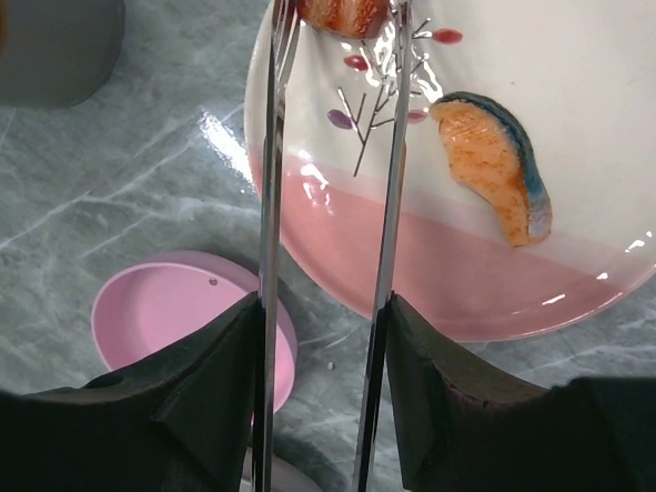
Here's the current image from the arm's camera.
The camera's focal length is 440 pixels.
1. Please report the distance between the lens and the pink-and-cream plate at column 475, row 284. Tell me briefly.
Depth: 21.5cm.
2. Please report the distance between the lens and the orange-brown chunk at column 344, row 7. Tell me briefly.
Depth: 17.9cm.
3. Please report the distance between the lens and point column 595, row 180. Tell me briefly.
Depth: 19.2cm.
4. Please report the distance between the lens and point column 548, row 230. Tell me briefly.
Depth: 20.0cm.
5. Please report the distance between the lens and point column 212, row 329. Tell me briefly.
Depth: 10.9cm.
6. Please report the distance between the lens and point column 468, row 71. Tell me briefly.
Depth: 19.1cm.
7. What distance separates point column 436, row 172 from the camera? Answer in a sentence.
I'd say 20.5cm.
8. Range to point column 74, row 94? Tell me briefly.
22.5cm from the camera.
